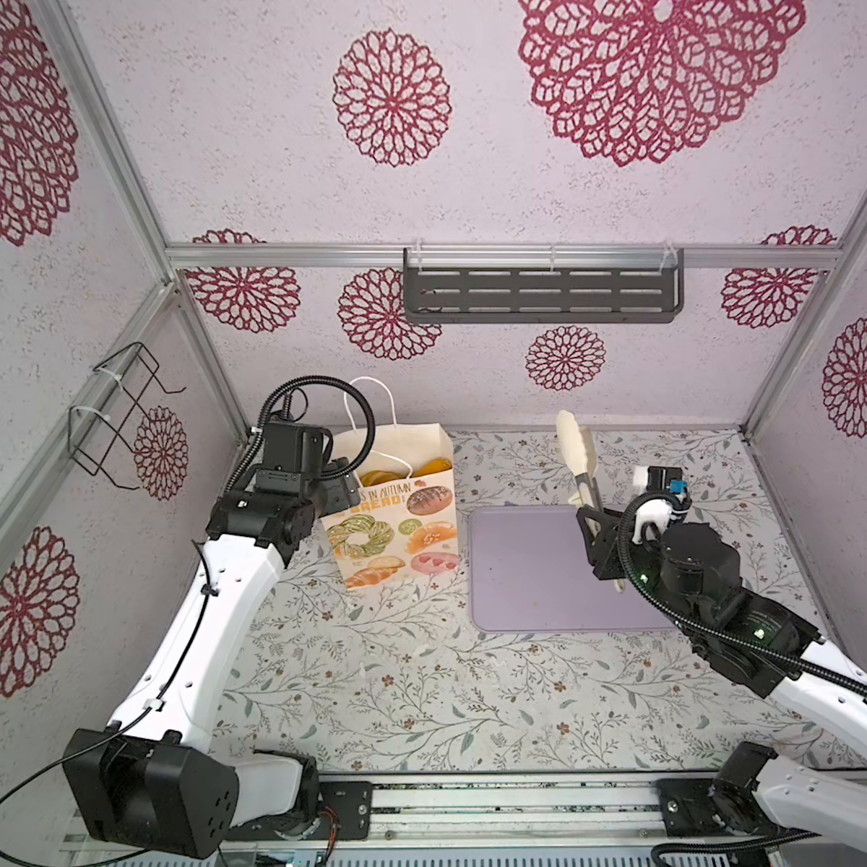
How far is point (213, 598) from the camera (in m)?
0.464
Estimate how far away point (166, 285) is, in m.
0.952
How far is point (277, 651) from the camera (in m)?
0.907
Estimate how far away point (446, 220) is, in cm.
91.6
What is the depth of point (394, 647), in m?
0.914
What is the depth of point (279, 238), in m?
0.935
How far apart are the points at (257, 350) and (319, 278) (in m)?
0.226
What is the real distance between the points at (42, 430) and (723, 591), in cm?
84.1
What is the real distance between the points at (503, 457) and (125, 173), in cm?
82.1
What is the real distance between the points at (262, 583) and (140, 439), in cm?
57.4
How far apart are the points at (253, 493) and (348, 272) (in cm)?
59.6
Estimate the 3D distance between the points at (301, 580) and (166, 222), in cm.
66.1
